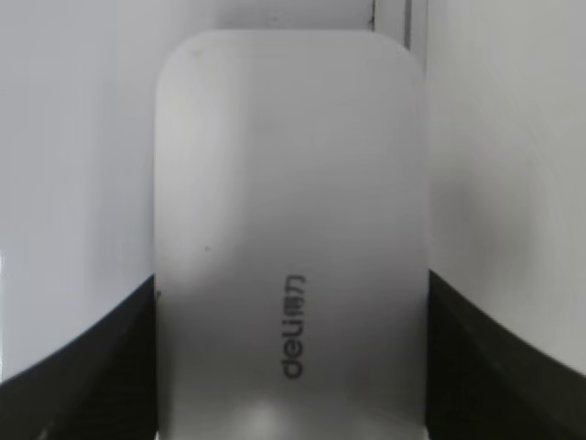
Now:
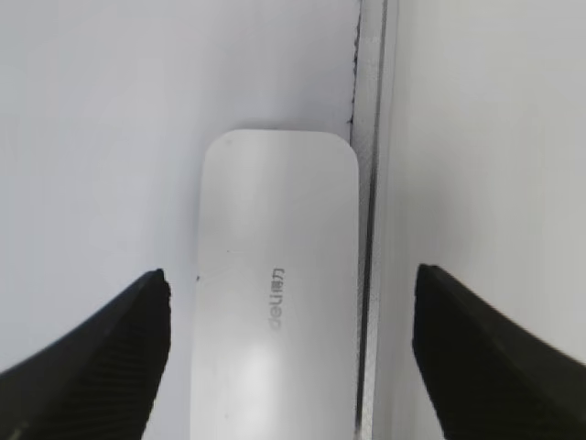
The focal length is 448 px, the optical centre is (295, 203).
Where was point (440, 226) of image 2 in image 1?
[507, 196]
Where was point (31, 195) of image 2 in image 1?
out of view
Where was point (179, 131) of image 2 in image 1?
[146, 81]
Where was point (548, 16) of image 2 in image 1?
out of view
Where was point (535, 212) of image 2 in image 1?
out of view
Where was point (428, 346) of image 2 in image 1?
on the gripper
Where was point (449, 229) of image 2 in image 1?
[518, 199]
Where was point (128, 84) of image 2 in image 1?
[73, 19]
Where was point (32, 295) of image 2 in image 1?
out of view
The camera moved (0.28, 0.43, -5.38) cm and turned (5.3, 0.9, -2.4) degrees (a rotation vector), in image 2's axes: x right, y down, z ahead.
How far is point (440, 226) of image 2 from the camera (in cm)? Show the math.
In image 1: (507, 196)
Lens distortion: small
Without the rotation = (507, 196) rotated by (-5.3, -0.9, 2.4) degrees = (498, 246)
Disparity in x = 498 - 440 = 58 px
Pixels from centre = 498 - 295 = 203 px
Depth = (focal length * move right - pixels from centre * move ahead) / disparity = (448 * 0.28 - 203 * (-5.38)) / 58 = (125.44 - (-1092.14)) / 58 = 1217.58 / 58 = 21.0 cm
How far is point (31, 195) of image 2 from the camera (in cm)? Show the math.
In image 1: out of view, so can't triangulate
Depth by eye: about 20.6 cm
